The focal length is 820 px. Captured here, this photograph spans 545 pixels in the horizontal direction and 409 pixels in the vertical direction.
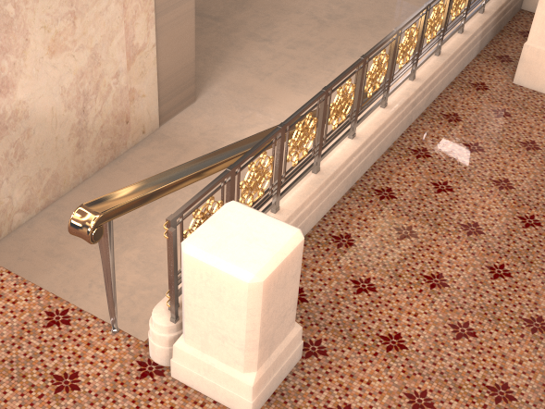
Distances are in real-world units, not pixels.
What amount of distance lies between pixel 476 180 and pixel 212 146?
581cm

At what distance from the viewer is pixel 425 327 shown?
4.08m

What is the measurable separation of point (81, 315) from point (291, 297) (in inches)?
45.3

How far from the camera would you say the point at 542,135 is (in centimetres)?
558

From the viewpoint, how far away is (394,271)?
4396mm

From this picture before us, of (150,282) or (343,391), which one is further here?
(150,282)

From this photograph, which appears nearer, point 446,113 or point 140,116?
point 446,113

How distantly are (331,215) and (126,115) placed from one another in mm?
5806

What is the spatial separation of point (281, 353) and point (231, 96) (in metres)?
8.21

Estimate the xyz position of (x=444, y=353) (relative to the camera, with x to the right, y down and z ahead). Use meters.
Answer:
(0.85, 0.73, 3.94)

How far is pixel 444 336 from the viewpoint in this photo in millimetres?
4036

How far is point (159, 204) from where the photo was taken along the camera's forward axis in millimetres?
9513

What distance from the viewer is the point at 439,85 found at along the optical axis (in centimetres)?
585

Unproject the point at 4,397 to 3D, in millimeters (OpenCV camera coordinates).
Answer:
(-1186, 853, 3591)

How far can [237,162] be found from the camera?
147 inches

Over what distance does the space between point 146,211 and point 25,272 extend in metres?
1.57

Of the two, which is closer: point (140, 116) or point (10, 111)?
point (10, 111)

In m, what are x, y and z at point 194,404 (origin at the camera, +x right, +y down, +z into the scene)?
(-0.35, 0.90, 3.62)

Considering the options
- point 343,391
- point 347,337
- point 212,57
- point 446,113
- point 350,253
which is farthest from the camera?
point 212,57

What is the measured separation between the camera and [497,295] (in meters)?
4.29

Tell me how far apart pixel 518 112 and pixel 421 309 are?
88.6 inches

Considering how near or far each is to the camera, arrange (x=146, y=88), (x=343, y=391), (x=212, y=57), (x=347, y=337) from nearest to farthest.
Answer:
(x=343, y=391)
(x=347, y=337)
(x=146, y=88)
(x=212, y=57)

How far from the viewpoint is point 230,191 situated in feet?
12.4
